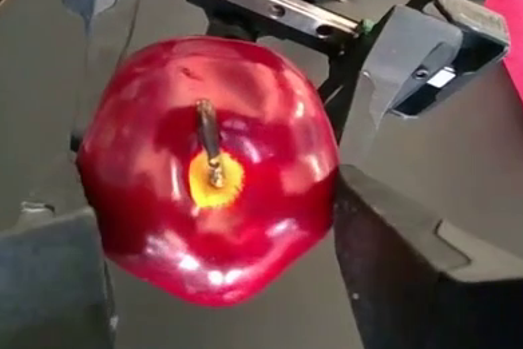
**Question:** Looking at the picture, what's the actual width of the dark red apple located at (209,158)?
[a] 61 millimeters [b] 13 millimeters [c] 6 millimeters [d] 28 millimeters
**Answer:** [a] 61 millimeters

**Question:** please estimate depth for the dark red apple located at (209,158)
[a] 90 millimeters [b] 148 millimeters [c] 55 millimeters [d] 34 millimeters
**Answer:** [a] 90 millimeters

